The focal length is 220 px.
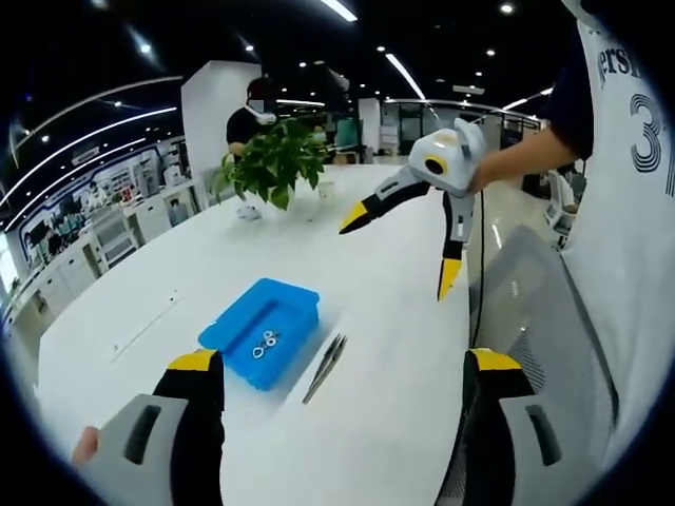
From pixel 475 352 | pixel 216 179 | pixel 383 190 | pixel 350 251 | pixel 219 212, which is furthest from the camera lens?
pixel 219 212

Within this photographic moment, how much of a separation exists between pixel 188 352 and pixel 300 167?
1.827ft

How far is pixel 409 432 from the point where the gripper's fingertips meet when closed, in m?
0.17

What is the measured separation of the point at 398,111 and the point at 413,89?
39.49 inches

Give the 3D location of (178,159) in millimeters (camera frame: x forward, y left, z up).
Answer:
(3008, 2992, 1734)

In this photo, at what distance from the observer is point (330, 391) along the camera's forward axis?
0.24m

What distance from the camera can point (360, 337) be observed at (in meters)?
0.32

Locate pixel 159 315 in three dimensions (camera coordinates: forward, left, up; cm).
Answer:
(35.4, 40.0, -13.6)

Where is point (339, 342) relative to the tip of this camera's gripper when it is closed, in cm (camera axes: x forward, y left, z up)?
(19.8, 0.7, -7.2)

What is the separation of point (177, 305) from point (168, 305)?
1.23 inches

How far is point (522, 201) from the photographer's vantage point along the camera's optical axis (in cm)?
306.7

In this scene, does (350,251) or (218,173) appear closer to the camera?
(350,251)

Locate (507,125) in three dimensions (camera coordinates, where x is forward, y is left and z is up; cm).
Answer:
(402.9, -453.2, 349.5)

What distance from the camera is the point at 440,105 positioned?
4.80 meters

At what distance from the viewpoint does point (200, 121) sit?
2.33 metres

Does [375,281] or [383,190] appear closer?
[383,190]

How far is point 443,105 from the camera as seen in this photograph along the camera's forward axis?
4.75 m

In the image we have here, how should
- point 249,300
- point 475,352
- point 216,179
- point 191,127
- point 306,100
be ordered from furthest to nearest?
point 306,100
point 191,127
point 216,179
point 249,300
point 475,352

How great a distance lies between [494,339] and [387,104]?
274.54 inches

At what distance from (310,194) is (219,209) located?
0.47 m

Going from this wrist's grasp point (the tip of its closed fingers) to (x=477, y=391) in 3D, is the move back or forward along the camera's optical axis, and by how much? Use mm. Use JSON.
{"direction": "back", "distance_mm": 51}

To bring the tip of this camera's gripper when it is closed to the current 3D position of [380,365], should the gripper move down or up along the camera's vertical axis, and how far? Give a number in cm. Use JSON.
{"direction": "down", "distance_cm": 9.2}

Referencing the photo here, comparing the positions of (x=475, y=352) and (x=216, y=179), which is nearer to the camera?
(x=475, y=352)

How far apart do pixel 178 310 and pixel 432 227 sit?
706mm

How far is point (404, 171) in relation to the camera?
274mm

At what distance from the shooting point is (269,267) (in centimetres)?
50.3

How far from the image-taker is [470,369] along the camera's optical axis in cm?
8.2
